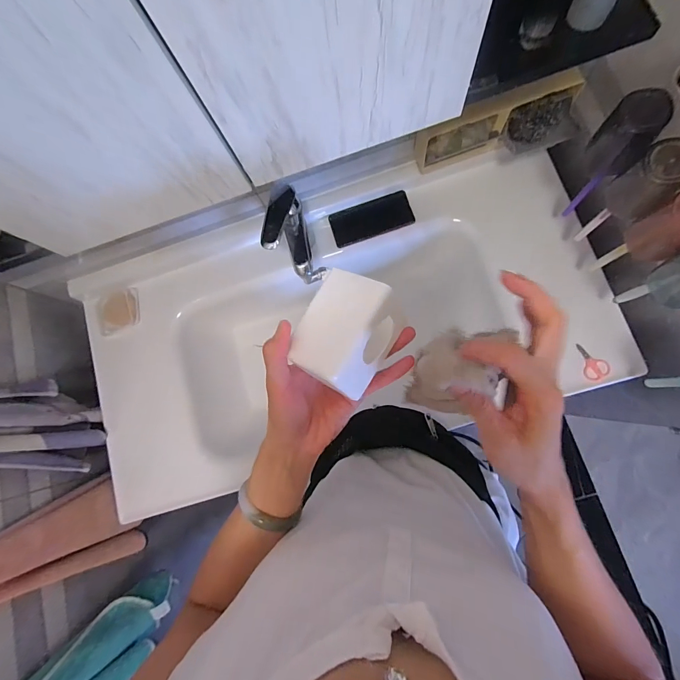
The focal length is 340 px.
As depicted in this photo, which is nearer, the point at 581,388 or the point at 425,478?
the point at 425,478

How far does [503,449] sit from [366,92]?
0.331m

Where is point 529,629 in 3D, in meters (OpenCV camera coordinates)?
(0.129, 0.197, 0.232)

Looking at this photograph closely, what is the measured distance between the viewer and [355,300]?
0.271 meters

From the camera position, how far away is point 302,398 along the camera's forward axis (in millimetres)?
301

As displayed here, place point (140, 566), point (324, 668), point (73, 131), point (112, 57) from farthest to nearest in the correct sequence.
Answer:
point (140, 566) → point (73, 131) → point (112, 57) → point (324, 668)

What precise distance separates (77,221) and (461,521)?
516 mm

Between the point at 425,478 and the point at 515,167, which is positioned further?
the point at 515,167

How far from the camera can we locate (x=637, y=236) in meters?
0.438

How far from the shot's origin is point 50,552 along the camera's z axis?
55.2cm

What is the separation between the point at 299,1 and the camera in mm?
234

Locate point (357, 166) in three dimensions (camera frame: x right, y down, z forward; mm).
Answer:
(32, -322, 635)

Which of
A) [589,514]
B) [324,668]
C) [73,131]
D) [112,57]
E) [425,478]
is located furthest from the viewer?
[589,514]

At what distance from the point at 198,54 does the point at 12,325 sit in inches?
26.35

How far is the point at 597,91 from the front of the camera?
0.553 meters

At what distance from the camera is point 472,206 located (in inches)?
27.82

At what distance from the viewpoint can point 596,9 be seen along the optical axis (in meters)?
0.357

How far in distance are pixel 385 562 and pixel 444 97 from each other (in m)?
0.436

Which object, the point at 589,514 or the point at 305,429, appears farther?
the point at 589,514

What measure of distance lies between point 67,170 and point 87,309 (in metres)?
0.512

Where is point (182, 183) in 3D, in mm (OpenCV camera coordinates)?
(-165, -163, 356)

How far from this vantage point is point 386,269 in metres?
0.702

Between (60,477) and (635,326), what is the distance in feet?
3.711
